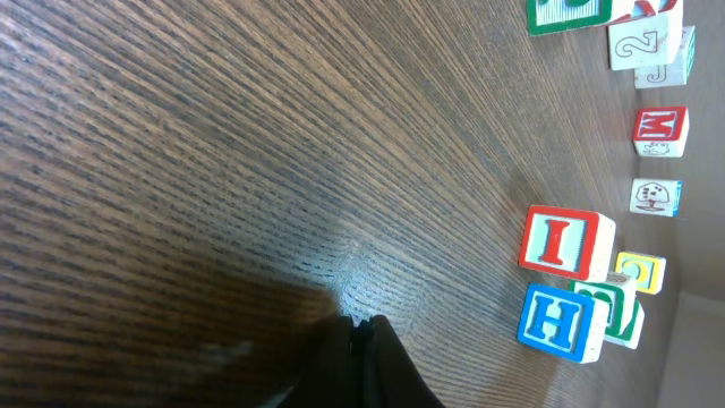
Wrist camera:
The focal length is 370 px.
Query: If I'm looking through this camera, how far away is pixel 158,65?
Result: About 0.061 m
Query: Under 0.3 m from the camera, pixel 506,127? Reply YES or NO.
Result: YES
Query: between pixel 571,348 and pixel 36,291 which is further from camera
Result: Pixel 571,348
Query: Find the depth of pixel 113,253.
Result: About 0.060 m
